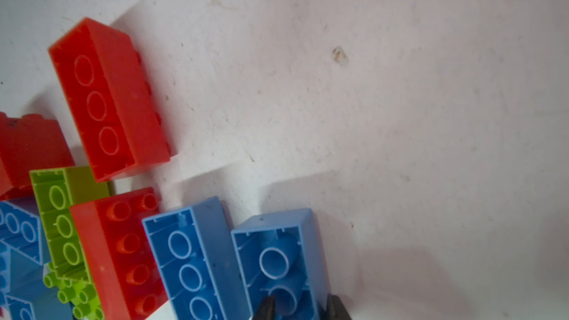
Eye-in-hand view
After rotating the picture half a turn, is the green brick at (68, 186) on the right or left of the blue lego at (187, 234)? right
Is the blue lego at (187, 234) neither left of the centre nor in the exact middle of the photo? no
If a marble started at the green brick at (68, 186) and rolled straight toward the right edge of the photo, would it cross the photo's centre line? yes
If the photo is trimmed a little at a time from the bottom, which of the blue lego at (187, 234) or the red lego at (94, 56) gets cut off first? the blue lego
